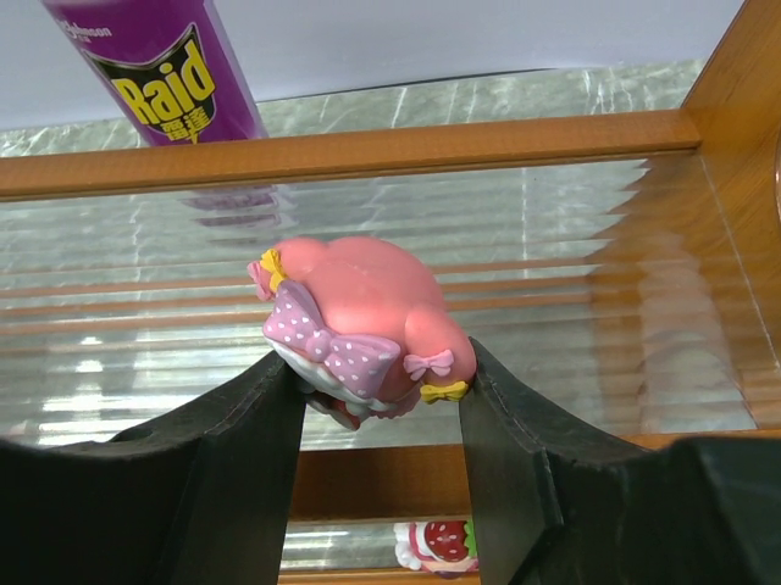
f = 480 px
To pick up the pink figurine near <359, 322>, how wide is it across?
A: 4.4 cm
B: 2.1 cm
A: 4.4 cm

Nearer to camera: the purple bow near <359, 360>, or the purple Raid spray can near <161, 54>?
A: the purple Raid spray can
B: the purple bow
B: the purple bow

Tell me the distance between the purple bow near <359, 360> and the pink figurine near <359, 322>. Measure in cm.
1.0 cm.

